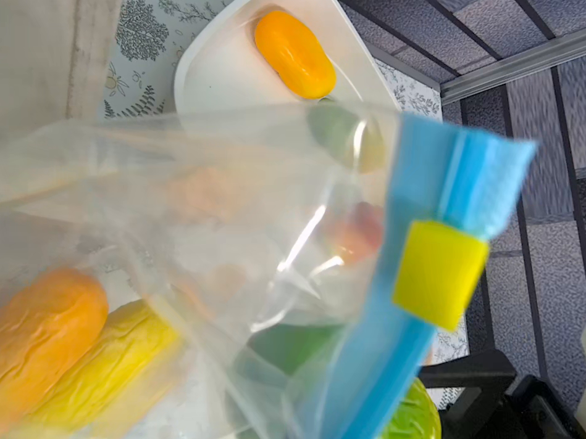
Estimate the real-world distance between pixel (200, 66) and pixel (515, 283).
66 cm
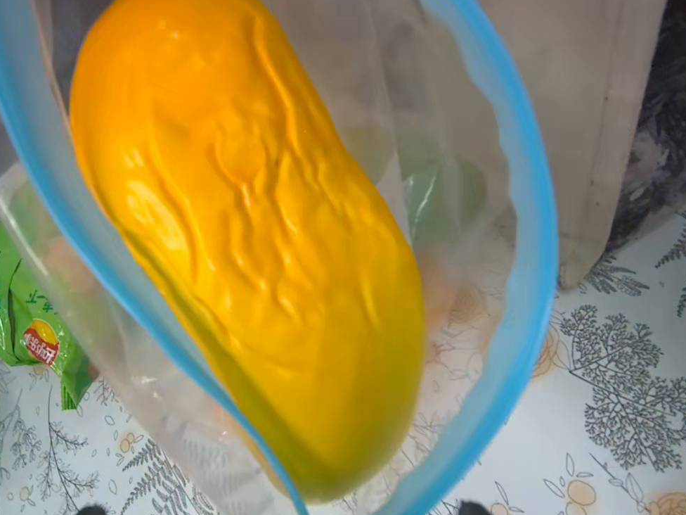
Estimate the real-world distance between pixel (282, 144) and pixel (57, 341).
29 cm
